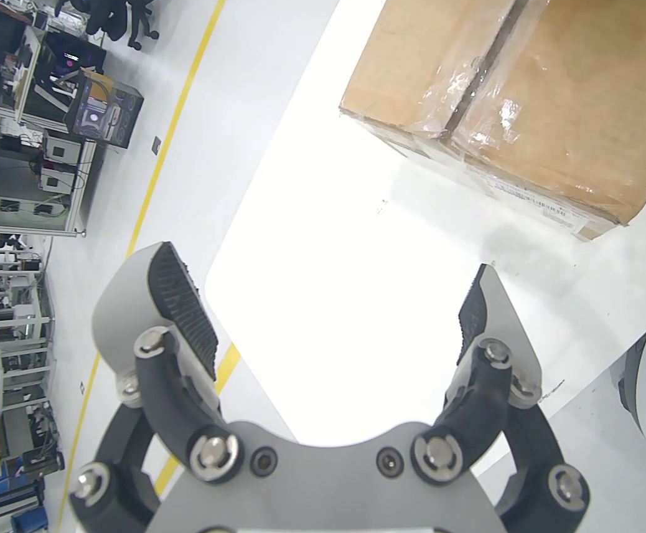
Checking: how far is the closed brown cardboard box at (541, 76) from my camera right now?
In camera coordinates, the closed brown cardboard box at (541, 76) has a depth of 7.0 in.

From the camera, how far is the spot at pixel (556, 177)?
The spot at pixel (556, 177) is at a depth of 7.0 in.

Which is farther from the spot the photo was taken from, the spot at pixel (233, 42) or the spot at pixel (361, 431)?
Between the spot at pixel (233, 42) and the spot at pixel (361, 431), the more distant from the lens is the spot at pixel (233, 42).

What's the distance from my viewpoint to the spot at pixel (80, 360)?
From the lens, the spot at pixel (80, 360) is about 124.5 in away.

From the camera, how far is the spot at pixel (246, 359)?
In camera coordinates, the spot at pixel (246, 359) has a depth of 24.2 in.

